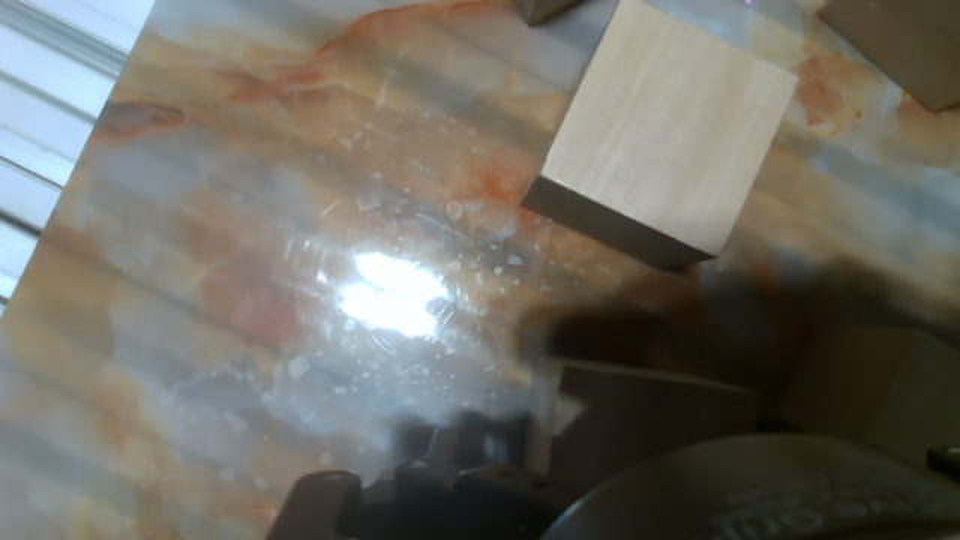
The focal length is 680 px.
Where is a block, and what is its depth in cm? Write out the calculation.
Pixel: (671, 120)
Endpoints: (612, 246), (712, 38)
Size in pixels = sqrt((712 - 612)^2 + (246 - 38)^2) = 231 px
Actual size ≈ 7.5 cm
Depth = focal length * actual size / size in pixels = 680 * 7.5 / 231 = 22.1 cm
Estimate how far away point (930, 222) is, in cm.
26.5
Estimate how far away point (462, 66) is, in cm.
25.9
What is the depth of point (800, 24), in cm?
26.7
